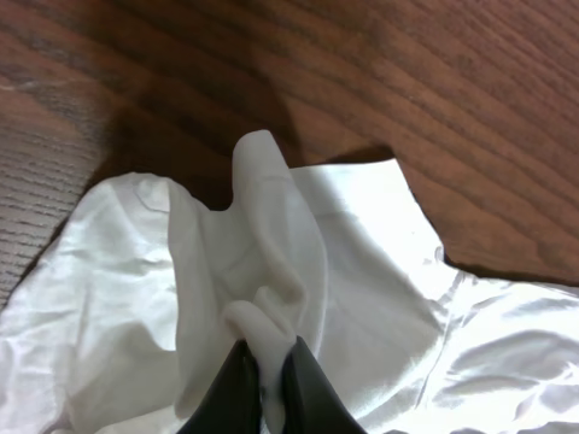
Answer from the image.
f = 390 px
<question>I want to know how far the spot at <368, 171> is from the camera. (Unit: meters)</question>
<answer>0.173 m</answer>
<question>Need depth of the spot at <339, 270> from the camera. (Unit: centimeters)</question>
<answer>18.4 cm</answer>
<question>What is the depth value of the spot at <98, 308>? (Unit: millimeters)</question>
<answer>144 mm</answer>
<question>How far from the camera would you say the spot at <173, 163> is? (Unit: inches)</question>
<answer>5.7 in</answer>
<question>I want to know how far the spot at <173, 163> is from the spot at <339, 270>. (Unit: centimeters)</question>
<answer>9.0 cm</answer>
